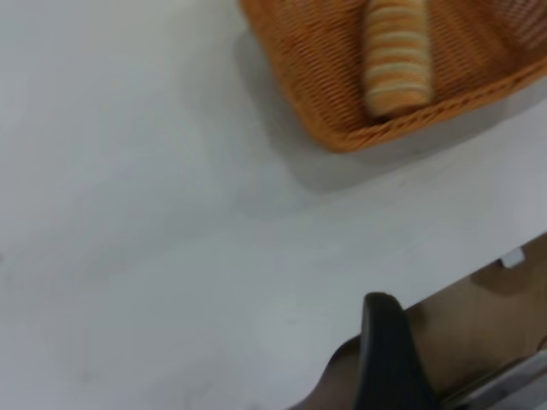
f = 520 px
Question: what depth is pixel (255, 105) at
Answer: 49.5 cm

Question: What's nearer the camera in this picture, pixel (168, 20) or pixel (308, 349)?
Answer: pixel (308, 349)

Question: Quick one: depth of pixel (208, 192)?
Answer: 45.6 cm

Question: Between pixel (70, 332) and pixel (379, 48), which is at greater depth?
Answer: pixel (379, 48)

Question: Give me the range from the camera to the table at (155, 222).
Answer: 44.3 cm

Question: Find the distance between pixel (492, 188) and the camera.
Answer: 47.1 cm

